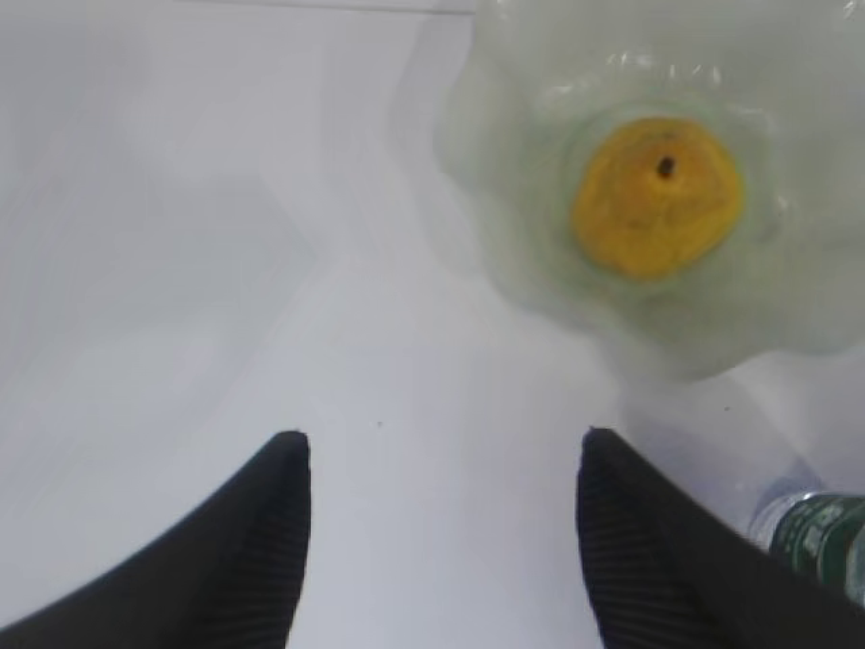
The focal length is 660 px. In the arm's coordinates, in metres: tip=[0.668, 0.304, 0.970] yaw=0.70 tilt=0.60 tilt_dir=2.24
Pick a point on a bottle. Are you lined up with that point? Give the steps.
Bottle: at (818, 534)
Where the gripper would land, going straight down: (431, 474)
Offset right in the picture ≈ 0.143 m
Offset up in the picture ≈ -0.020 m
Picture right, in the arm's axes = (cos(yaw), sin(yaw)) = (cos(0.70), sin(0.70)) = (0.765, 0.644)
Picture up, in the arm's axes = (-sin(yaw), cos(yaw)) = (-0.644, 0.765)
Move = offset right × picture right + offset up × picture up = 0.143 × (0.765, 0.644) + (-0.020) × (-0.644, 0.765) = (0.122, 0.077) m
Goal = tip + move = (0.668, 0.304) + (0.122, 0.077) = (0.790, 0.381) m
Distance to move = √(0.122² + 0.077²) = 0.144 m
Lined up (within 0.02 m)? 0.144 ≥ 0.02, so no
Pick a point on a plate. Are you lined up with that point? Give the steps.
Plate: at (539, 290)
Where the gripper would land, going straight down: (431, 474)
Offset right in the picture ≈ 0.053 m
Offset up in the picture ≈ 0.088 m
Picture right, in the arm's axes = (cos(yaw), sin(yaw)) = (cos(0.70), sin(0.70)) = (0.765, 0.644)
Picture up, in the arm's axes = (-sin(yaw), cos(yaw)) = (-0.644, 0.765)
Move = offset right × picture right + offset up × picture up = 0.053 × (0.765, 0.644) + 0.088 × (-0.644, 0.765) = (-0.016, 0.101) m
Goal = tip + move = (0.668, 0.304) + (-0.016, 0.101) = (0.652, 0.405) m
Distance to move = √((-0.016)² + 0.101²) = 0.102 m
Lined up (within 0.02 m)? 0.102 ≥ 0.02, so no
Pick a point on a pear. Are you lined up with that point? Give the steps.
Pear: at (656, 196)
Where the gripper would land, going straight down: (431, 474)
Offset right in the picture ≈ 0.084 m
Offset up in the picture ≈ 0.104 m
Picture right, in the arm's axes = (cos(yaw), sin(yaw)) = (cos(0.70), sin(0.70)) = (0.765, 0.644)
Picture up, in the arm's axes = (-sin(yaw), cos(yaw)) = (-0.644, 0.765)
Move = offset right × picture right + offset up × picture up = 0.084 × (0.765, 0.644) + 0.104 × (-0.644, 0.765) = (-0.003, 0.134) m
Goal = tip + move = (0.668, 0.304) + (-0.003, 0.134) = (0.665, 0.438) m
Distance to move = √((-0.003)² + 0.134²) = 0.134 m
Lined up (within 0.02 m)? 0.134 ≥ 0.02, so no
